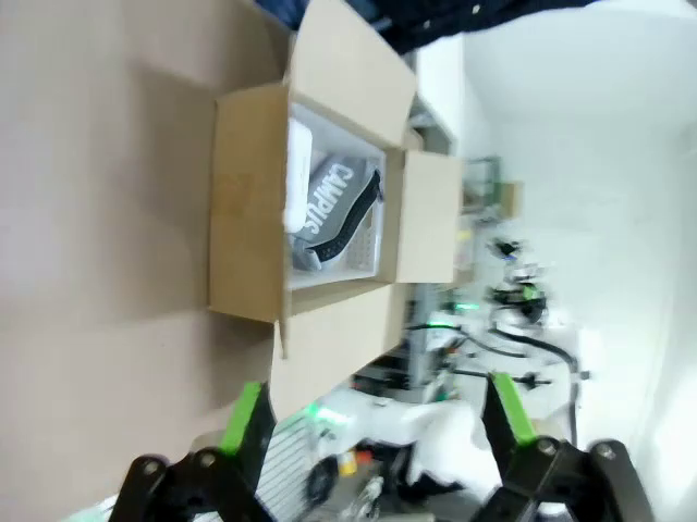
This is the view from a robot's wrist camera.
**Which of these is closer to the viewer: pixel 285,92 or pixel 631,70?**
Pixel 285,92.

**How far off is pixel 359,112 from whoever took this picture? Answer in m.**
0.520 meters.

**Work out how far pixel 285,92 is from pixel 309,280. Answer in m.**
0.329 meters.

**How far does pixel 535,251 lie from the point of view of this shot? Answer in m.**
3.191 meters.

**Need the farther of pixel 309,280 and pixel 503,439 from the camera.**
Pixel 309,280.

